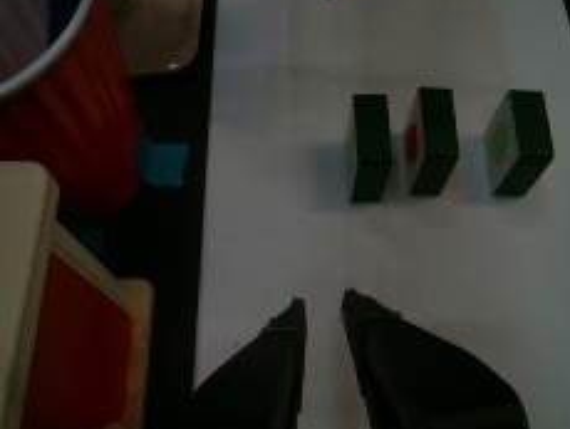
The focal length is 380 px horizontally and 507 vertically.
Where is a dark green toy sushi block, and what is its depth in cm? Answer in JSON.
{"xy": [519, 140], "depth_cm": 21.8}
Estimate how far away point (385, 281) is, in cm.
23.2
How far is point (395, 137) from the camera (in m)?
0.259
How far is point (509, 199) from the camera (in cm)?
25.0
